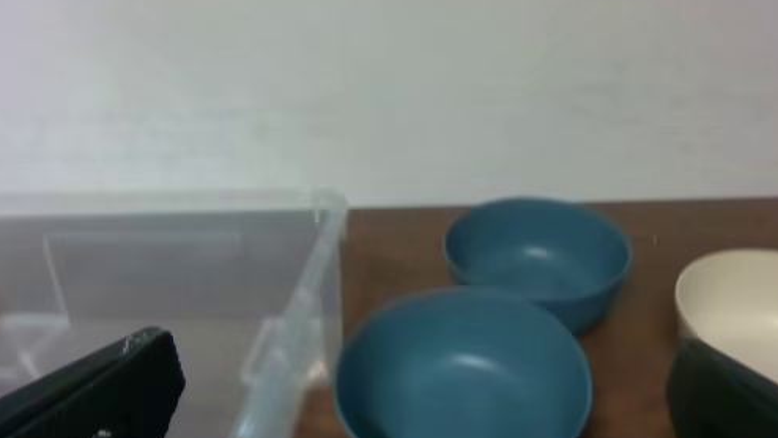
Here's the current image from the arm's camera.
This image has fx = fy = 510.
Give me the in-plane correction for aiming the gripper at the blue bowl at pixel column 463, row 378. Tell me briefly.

0.036 m right and 0.234 m down, roughly.

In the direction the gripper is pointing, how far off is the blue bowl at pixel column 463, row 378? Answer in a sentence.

The blue bowl at pixel column 463, row 378 is 0.234 m ahead.

